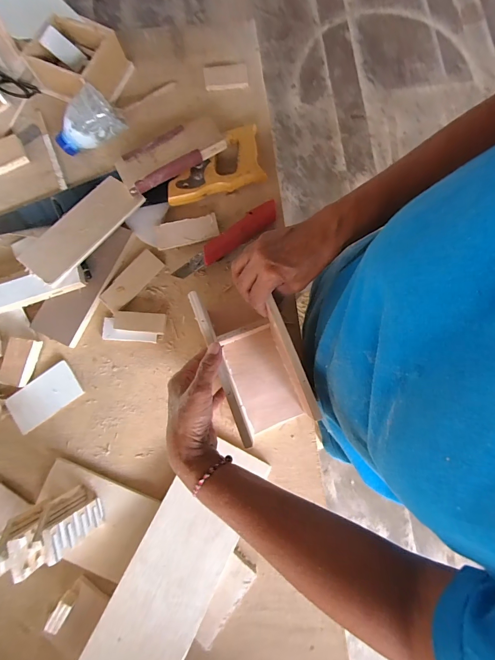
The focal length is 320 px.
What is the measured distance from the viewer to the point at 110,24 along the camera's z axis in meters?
1.479

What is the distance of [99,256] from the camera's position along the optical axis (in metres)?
0.433

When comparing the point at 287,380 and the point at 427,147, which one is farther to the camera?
the point at 287,380

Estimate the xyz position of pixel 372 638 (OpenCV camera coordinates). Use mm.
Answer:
(85, 210, 218)

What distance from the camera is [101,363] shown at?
0.427 m

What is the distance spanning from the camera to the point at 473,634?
0.183 metres

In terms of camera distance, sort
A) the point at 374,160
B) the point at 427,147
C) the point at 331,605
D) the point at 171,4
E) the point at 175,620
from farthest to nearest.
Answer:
the point at 171,4 > the point at 374,160 > the point at 175,620 > the point at 427,147 > the point at 331,605

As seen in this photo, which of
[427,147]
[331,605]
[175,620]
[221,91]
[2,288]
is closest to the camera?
[331,605]

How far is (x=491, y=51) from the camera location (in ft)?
4.470

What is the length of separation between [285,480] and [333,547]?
15.6 centimetres

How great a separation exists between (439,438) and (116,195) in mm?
472

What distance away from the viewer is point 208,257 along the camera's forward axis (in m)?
0.423

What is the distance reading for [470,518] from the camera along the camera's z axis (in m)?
0.170

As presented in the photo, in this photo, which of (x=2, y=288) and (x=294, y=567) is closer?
(x=294, y=567)

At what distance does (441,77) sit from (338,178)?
61.0 centimetres

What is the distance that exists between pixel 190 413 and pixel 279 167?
4.177 feet

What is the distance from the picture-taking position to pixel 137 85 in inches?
20.04

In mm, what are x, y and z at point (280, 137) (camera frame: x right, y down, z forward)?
(140, -815, 1358)

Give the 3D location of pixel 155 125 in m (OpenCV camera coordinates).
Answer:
(-0.142, -0.315, 0.492)

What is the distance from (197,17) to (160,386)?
1917mm

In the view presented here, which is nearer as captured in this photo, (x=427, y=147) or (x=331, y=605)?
(x=331, y=605)

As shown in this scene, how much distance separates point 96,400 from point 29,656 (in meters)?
0.291

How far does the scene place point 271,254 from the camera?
0.311 m
